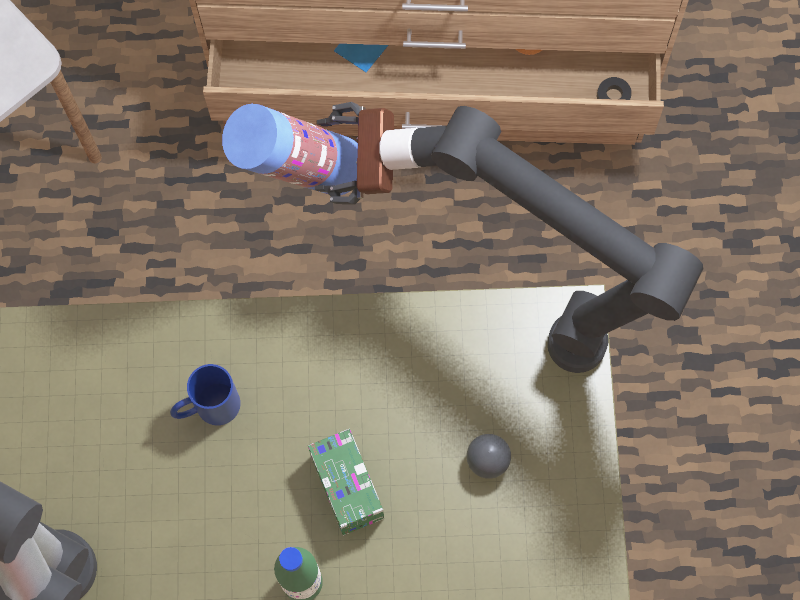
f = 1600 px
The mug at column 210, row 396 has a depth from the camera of 2.45 metres.
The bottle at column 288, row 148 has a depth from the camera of 2.14 metres.
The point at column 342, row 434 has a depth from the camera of 2.35 metres.
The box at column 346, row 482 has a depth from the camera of 2.33 metres.
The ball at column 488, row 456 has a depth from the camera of 2.35 metres.
